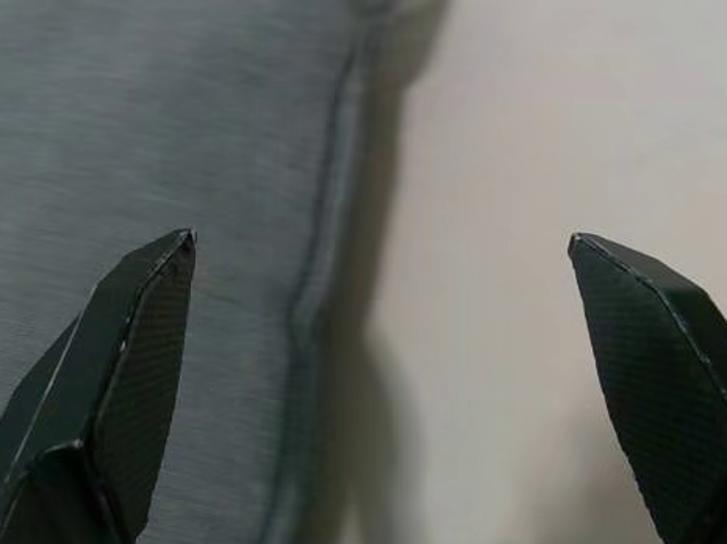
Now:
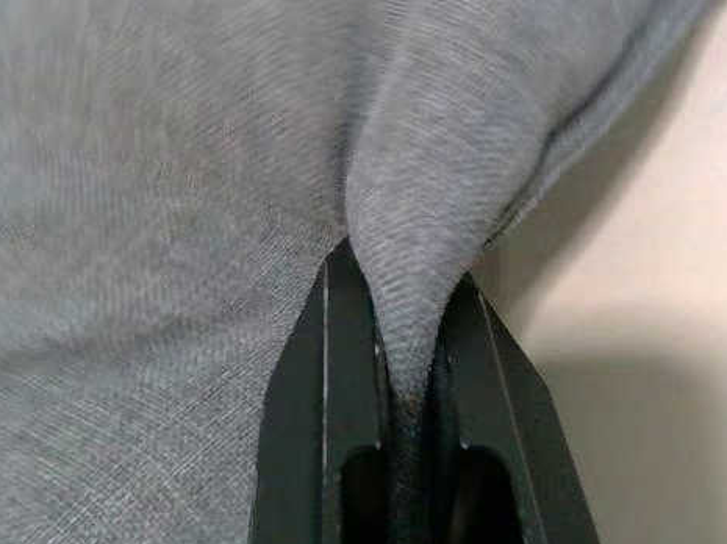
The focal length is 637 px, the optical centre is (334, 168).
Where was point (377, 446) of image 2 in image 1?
on the gripper
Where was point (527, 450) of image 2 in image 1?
on the gripper
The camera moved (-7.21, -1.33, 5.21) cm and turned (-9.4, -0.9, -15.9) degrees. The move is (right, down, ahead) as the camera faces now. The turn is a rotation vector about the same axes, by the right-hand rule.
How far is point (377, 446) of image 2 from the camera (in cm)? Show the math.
Match in image 1: it moves with the camera, so can't triangulate
Estimated depth ≈ 6.4 cm
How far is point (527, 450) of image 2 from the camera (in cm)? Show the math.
Match in image 1: it moves with the camera, so can't triangulate
Estimated depth ≈ 6.5 cm
